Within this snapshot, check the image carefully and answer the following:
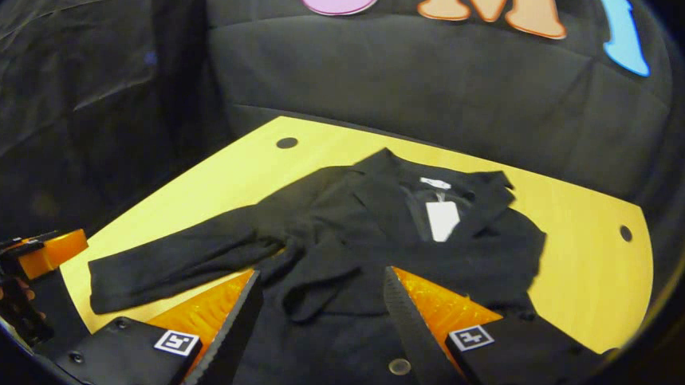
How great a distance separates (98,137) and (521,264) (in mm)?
1111

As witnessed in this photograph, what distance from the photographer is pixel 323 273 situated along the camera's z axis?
0.281 meters

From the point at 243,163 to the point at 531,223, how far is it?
0.574m

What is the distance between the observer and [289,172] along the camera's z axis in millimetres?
517

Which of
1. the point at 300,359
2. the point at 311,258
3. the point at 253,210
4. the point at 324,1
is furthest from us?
the point at 324,1

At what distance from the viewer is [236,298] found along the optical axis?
106mm

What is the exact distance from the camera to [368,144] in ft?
2.000

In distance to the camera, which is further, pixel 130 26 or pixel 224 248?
pixel 130 26

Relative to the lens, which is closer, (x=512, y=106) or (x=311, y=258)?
(x=311, y=258)

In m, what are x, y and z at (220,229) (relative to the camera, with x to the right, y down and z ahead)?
(-0.180, 0.064, 0.359)

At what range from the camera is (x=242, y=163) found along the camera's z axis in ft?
1.814

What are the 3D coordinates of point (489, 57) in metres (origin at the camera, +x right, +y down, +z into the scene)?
(0.352, -0.349, 0.470)

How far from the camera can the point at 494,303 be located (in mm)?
251

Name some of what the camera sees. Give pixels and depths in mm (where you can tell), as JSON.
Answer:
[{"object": "button", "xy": [399, 366], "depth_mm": 209}, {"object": "black garment", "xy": [362, 253], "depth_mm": 333}, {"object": "table", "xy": [577, 253]}, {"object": "white tag", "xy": [442, 220], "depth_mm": 383}]

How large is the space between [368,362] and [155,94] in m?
1.041

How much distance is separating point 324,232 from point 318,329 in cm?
14.7

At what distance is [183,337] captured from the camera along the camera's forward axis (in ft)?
0.206

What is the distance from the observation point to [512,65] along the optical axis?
455 millimetres
